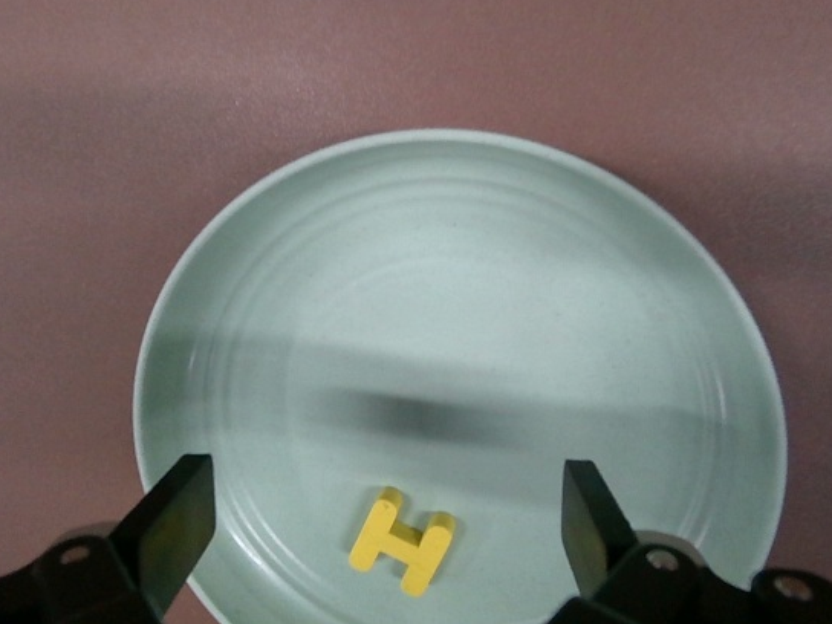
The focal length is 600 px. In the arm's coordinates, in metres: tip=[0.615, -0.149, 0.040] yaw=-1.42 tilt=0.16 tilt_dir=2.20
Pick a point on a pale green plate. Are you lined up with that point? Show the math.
Pale green plate: pixel (468, 243)
Where the gripper would land: (414, 425)
Offset right in the image ≈ 0.020 m
Offset up in the image ≈ 0.064 m
Image right, in the arm's axes = (cos(yaw), sin(yaw)) = (cos(-1.42), sin(-1.42)) = (0.150, -0.989)
Image up, in the arm's axes = (-sin(yaw), cos(yaw)) = (0.989, 0.150)
Move = offset right × image right + offset up × image up = 0.020 × (0.150, -0.989) + 0.064 × (0.989, 0.150) = (0.066, -0.010) m
Target = tip + move = (0.615, -0.149) + (0.066, -0.010) = (0.681, -0.159) m
Distance to move = √(0.066² + (-0.010)²) = 0.067 m
Lined up (within 0.02 m)? 0.067 ≥ 0.02, so no
